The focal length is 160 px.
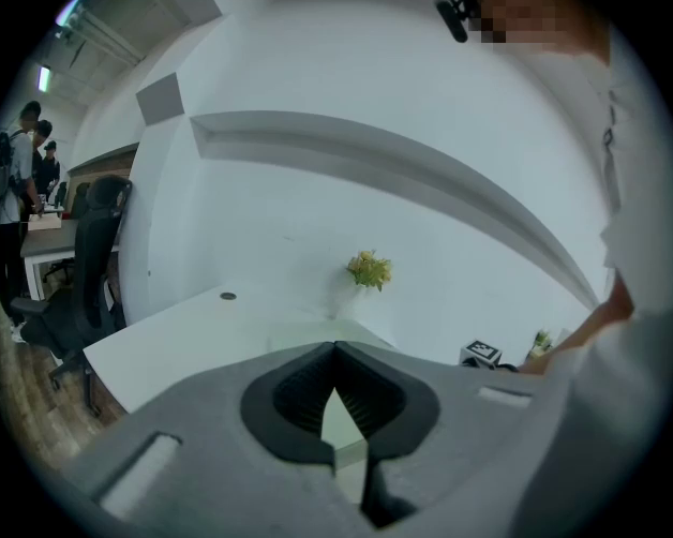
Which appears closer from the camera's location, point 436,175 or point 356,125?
point 356,125

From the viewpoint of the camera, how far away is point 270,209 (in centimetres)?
62.9

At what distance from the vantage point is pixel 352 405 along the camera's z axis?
8.8 centimetres

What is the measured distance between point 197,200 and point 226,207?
0.200 m

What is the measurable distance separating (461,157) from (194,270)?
1.282 m

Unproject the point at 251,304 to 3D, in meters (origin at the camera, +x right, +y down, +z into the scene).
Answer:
(-0.345, 0.147, 0.606)

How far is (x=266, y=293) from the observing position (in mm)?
694

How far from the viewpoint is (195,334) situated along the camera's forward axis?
0.347 m

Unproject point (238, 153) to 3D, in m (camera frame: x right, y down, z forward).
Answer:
(-0.454, -0.533, 0.583)

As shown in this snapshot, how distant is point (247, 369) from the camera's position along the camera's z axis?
6.7 centimetres

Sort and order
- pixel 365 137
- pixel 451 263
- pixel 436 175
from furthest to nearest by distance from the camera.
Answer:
pixel 451 263 → pixel 436 175 → pixel 365 137

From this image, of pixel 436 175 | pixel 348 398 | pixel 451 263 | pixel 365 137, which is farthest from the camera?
pixel 451 263

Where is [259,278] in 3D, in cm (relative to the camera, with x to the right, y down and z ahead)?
(-34.2, 4.2, 68.3)

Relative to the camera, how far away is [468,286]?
0.665 m

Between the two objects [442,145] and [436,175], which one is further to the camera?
[436,175]

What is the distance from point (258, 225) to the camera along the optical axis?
0.642 metres

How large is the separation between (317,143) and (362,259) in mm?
526

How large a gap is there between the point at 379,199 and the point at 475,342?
56.9cm

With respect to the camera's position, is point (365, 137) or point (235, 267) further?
point (235, 267)

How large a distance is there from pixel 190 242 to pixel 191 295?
0.953 ft

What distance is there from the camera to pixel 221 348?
0.345 m

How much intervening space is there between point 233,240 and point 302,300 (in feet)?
1.378

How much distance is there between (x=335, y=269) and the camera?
66.7 cm
